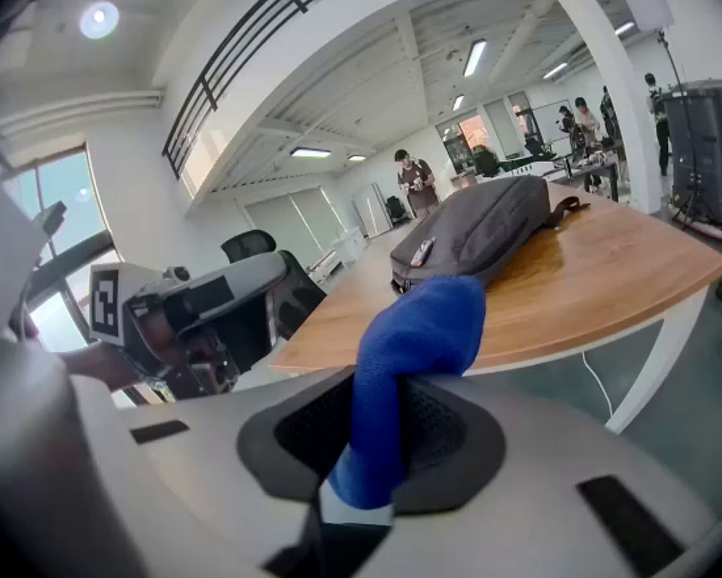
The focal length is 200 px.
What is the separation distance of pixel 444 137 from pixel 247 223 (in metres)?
5.25

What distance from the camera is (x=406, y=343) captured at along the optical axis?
0.315 ft

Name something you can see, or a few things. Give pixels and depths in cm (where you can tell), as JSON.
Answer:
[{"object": "cloth", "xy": [414, 340], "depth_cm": 9.6}, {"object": "backpack", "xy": [483, 230], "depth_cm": 33.0}, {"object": "table", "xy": [607, 267]}]

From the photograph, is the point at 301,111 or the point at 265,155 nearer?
the point at 301,111

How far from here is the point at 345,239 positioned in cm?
484.0

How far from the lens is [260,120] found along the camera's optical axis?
1.60m

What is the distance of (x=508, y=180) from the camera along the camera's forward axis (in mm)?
365

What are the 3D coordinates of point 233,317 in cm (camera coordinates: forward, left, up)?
(13.5, 9.5, -2.2)

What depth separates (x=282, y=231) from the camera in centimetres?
448.0

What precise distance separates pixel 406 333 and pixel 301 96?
10.029 feet

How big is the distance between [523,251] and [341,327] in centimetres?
47.9

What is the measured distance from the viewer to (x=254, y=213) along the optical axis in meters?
3.87

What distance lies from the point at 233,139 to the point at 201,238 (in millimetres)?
1971

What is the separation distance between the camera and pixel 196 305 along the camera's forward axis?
0.12 meters

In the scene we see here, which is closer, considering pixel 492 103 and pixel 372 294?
pixel 372 294

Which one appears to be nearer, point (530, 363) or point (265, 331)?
point (265, 331)

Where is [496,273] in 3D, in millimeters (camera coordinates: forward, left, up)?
(328, -258, 24)

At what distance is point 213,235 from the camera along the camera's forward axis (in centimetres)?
308.1
